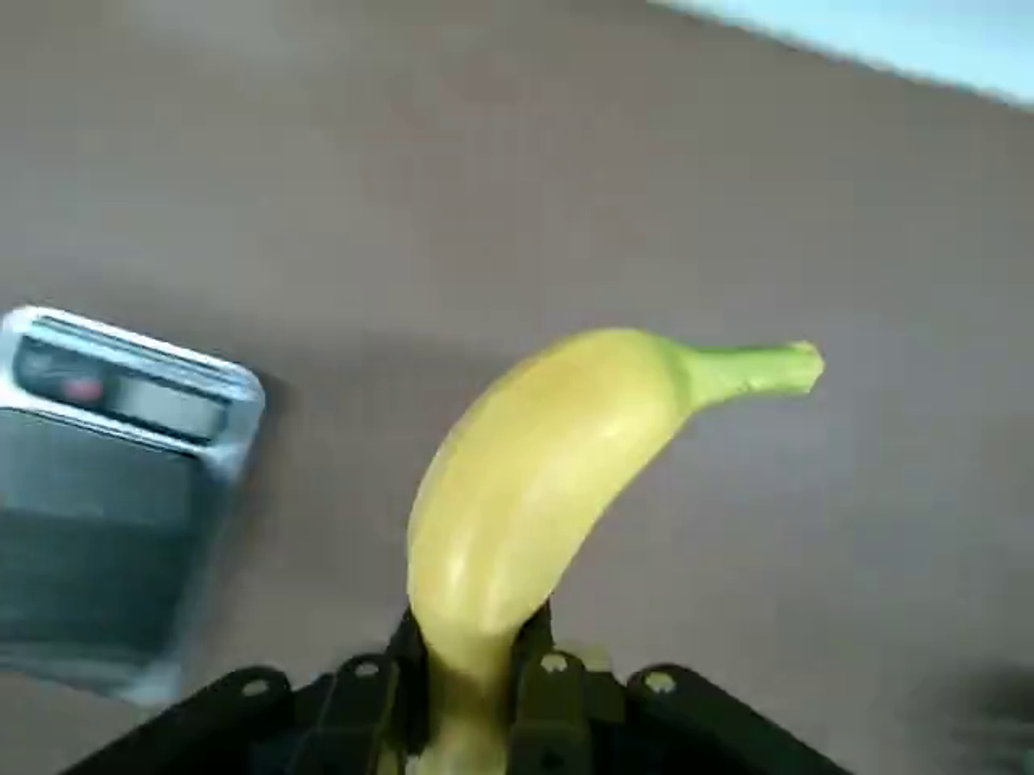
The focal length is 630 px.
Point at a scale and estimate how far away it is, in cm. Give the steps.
Position in the image: (126, 428)
Edge pixels: (37, 675), (142, 336)
Apparent size = sqrt((142 - 37)^2 + (675 - 336)^2) = 355 px
Actual size: about 20.6 cm
Depth = focal length * actual size / apparent size = 630 * 20.6 / 355 = 36.6 cm
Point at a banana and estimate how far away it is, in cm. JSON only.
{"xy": [522, 477], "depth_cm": 11.8}
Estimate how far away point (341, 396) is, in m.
0.392
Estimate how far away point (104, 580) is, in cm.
35.8
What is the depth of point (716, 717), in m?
0.093
